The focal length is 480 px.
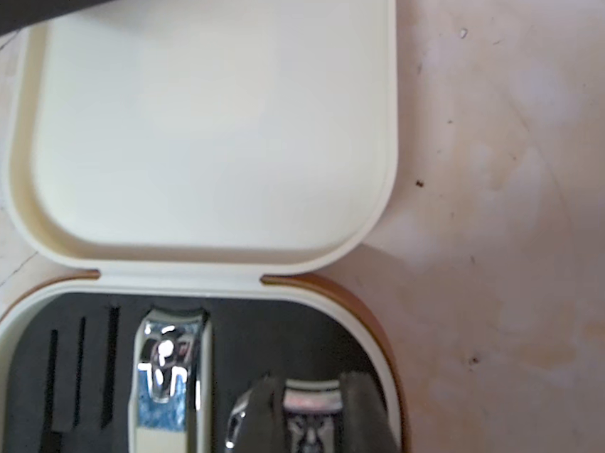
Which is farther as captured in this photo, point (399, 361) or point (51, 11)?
point (399, 361)

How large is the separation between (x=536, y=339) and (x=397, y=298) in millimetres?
36

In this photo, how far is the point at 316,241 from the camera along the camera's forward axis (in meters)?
0.135

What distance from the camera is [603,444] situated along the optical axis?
0.128 meters

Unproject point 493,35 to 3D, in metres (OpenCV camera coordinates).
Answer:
(0.054, -0.051, 0.129)

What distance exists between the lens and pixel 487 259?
0.429 feet

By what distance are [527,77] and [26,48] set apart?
0.146 meters

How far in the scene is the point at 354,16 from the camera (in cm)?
13.4

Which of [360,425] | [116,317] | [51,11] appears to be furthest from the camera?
[116,317]

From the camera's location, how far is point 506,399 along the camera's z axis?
13.1cm

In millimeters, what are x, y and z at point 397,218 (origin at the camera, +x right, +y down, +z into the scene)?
(26, -3, 134)

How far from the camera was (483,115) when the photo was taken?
0.130 metres

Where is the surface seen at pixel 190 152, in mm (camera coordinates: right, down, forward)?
(-33, -21, 139)

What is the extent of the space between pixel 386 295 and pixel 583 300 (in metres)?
0.050

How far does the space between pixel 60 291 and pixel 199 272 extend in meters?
0.037

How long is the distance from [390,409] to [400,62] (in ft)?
0.281

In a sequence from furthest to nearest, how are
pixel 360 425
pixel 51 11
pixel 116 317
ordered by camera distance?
1. pixel 116 317
2. pixel 51 11
3. pixel 360 425

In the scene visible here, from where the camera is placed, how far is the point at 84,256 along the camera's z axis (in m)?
0.133

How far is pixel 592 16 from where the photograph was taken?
12.6 centimetres

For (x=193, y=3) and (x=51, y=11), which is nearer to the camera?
(x=51, y=11)

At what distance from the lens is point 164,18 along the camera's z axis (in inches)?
5.51
